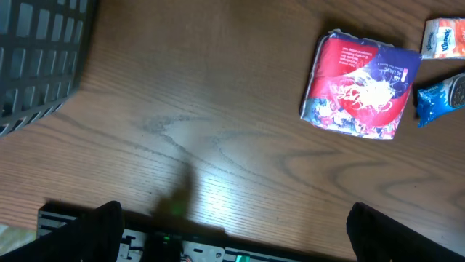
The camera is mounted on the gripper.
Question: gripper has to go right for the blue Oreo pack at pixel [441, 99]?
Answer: yes

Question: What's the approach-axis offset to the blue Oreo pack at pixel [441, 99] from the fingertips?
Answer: 0.26 meters

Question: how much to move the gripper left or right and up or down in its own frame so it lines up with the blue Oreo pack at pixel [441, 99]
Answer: 0.31 meters right; 0.04 meters down

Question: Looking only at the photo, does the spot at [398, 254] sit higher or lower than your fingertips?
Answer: lower

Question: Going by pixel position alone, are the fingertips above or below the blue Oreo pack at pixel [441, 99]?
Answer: below

